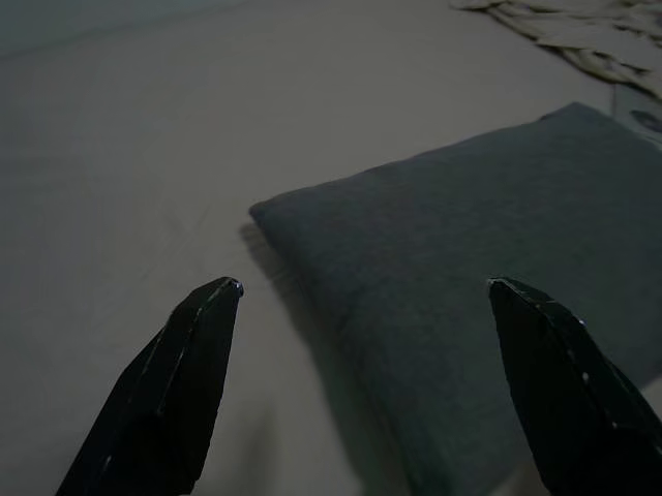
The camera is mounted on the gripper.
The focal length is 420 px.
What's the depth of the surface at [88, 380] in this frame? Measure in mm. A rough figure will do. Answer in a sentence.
The distance from the camera to the surface at [88, 380] is 358 millimetres.

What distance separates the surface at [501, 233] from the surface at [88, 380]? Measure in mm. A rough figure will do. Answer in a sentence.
The vector from the surface at [501, 233] to the surface at [88, 380] has a length of 353 millimetres.

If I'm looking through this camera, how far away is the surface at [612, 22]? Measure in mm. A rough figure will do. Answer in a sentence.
In this image, the depth of the surface at [612, 22] is roughly 757 millimetres.

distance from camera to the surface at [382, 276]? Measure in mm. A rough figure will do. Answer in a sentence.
The surface at [382, 276] has a depth from the camera of 283 millimetres.

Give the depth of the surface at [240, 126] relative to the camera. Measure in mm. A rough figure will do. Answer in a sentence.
Relative to the camera, the surface at [240, 126] sits at a depth of 554 millimetres.

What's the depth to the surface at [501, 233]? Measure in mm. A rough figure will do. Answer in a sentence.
The surface at [501, 233] lies at roughly 296 millimetres from the camera.

